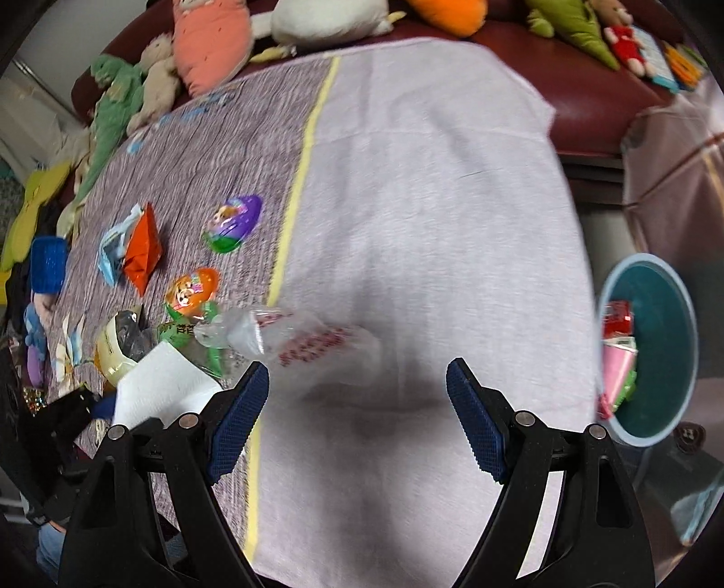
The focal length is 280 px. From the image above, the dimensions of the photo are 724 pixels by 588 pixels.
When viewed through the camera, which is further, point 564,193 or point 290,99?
point 290,99

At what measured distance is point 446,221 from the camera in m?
0.205

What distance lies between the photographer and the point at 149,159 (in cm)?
38.1

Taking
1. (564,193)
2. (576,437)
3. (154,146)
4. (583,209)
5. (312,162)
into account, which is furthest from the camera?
(583,209)

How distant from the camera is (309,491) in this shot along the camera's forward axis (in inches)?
6.50

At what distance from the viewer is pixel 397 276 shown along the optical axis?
201mm

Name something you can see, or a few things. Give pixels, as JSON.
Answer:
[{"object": "round teal bin", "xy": [665, 344]}]

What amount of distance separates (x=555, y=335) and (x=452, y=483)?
126 mm

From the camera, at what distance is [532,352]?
6.41 inches

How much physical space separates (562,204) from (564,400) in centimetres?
16.3

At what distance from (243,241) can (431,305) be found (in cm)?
18.1

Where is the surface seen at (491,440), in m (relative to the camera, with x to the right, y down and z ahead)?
(0.040, 0.044, 0.067)

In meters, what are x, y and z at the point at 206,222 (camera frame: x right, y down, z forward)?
(-0.168, -0.076, 0.267)

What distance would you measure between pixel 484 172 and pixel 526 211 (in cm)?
5.1

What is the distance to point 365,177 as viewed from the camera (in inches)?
9.19

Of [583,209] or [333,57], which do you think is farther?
[583,209]

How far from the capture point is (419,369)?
0.178 meters

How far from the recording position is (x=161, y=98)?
0.506 metres
